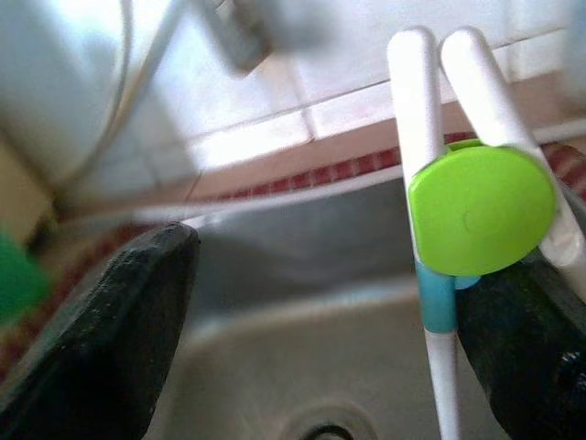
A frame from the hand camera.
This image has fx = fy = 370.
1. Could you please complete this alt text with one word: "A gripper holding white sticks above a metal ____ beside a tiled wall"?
Sink
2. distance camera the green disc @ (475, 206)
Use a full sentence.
The picture puts the green disc @ (475, 206) at a depth of 2.7 in.
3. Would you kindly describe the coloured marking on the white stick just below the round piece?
The stick has a blue band around it.
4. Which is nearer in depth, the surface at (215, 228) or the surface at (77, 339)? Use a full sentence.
Between the surface at (215, 228) and the surface at (77, 339), the lens is nearest to the surface at (77, 339).
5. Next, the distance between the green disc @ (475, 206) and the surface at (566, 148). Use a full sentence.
The 3D distance between the green disc @ (475, 206) and the surface at (566, 148) comes to 9.3 in.
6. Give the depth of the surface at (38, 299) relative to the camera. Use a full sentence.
The camera depth at the surface at (38, 299) is 12.7 in.
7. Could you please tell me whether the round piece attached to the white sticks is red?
No, it's green.
